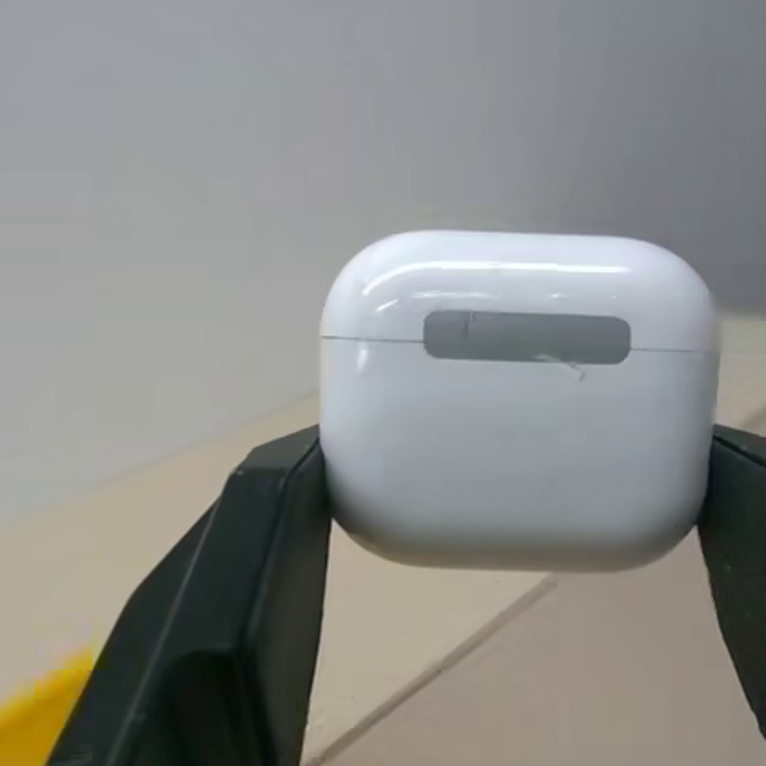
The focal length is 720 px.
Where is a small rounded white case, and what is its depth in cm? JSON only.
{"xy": [520, 380], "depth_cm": 8.4}
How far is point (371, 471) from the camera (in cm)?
8.4
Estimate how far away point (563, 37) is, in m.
0.853
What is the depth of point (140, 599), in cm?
6.5
